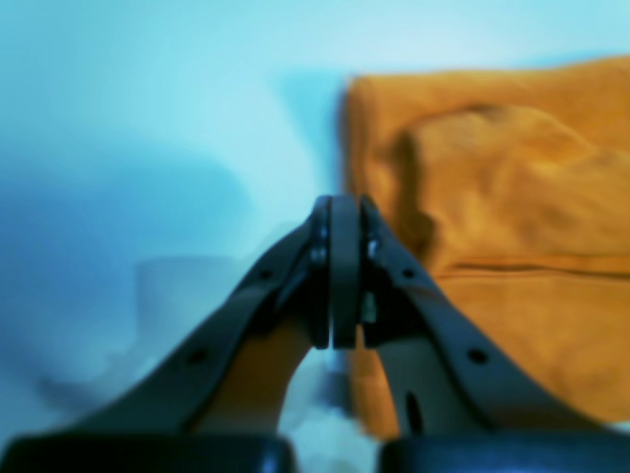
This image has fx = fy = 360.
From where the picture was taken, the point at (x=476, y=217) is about 15 cm away.
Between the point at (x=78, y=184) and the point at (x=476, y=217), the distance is 19 cm.
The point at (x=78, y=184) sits 18 cm from the camera.
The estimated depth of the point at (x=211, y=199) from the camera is 17 cm.
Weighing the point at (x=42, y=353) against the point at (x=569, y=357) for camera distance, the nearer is the point at (x=569, y=357).
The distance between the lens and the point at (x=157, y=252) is 18 cm.
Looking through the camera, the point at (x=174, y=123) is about 17 cm away.
